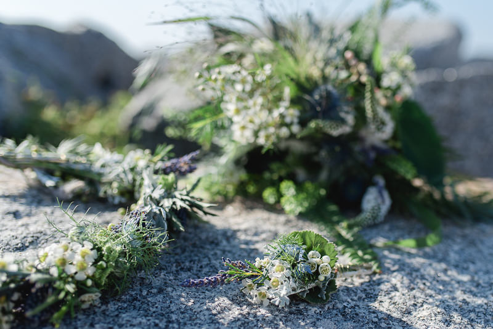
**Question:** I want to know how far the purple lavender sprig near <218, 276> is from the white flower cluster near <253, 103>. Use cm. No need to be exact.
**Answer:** 17

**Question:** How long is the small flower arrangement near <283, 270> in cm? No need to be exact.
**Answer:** 11

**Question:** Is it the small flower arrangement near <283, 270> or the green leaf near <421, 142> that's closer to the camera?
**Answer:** small flower arrangement

